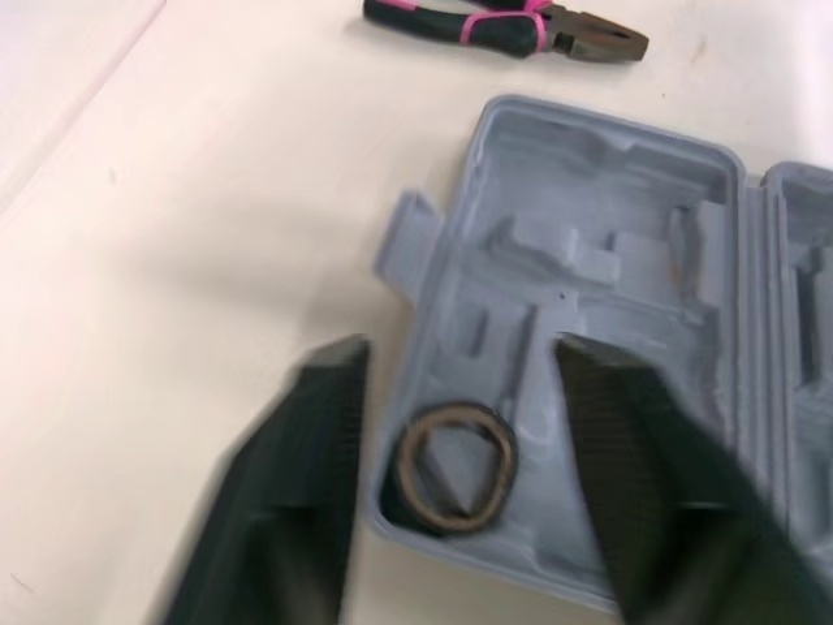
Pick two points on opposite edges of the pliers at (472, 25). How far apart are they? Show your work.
Actual size ≈ 14.7 cm
Endpoints: (371, 21), (641, 34)
Size in the image = √((641 - 371)² + (34 - 21)²) = 270 px
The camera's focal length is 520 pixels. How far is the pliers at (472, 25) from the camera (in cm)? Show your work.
Distance = focal length × actual size / size in the image = 520 × 14.7 / 270 = 28.3 cm
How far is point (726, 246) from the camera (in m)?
0.209
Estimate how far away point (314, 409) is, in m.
0.071
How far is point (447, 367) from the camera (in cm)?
18.5
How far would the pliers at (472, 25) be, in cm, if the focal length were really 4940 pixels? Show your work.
Distance = focal length × actual size / size in the image = 4940 × 14.7 / 270 = 269.0 cm
